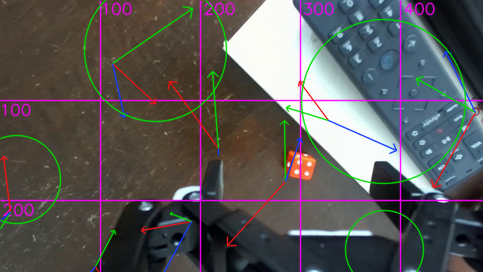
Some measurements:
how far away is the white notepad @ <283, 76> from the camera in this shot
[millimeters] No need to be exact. 186
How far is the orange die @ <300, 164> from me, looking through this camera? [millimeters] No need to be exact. 189
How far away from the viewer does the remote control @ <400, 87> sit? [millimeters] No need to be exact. 168
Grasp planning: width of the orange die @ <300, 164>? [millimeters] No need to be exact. 20
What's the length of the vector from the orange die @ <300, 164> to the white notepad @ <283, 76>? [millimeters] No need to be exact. 61
